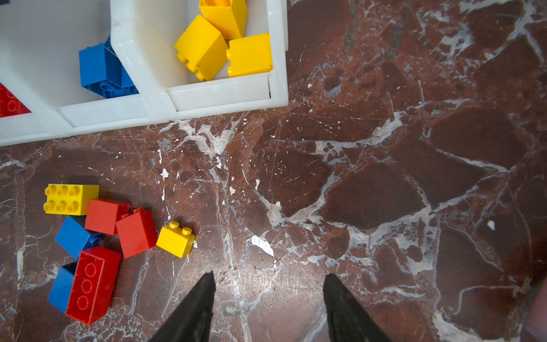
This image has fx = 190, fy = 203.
> For the small yellow lego near (69, 197) to end up at the small yellow brick near (175, 240), does it shift right or left?
A: right
B: left
A
> The blue lego near (75, 239) is where the small yellow brick near (175, 240) has to end up. Which way does it move, left or right?
A: left
B: right
A
